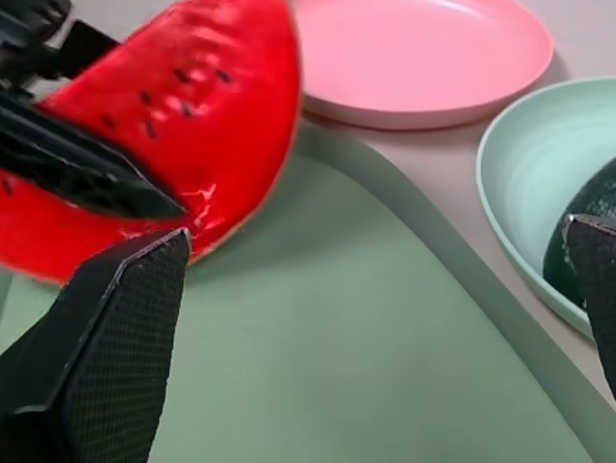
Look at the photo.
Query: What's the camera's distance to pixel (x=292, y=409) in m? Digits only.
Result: 0.189
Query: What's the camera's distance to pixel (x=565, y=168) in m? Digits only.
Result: 0.265
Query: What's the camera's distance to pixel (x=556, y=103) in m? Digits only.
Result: 0.292
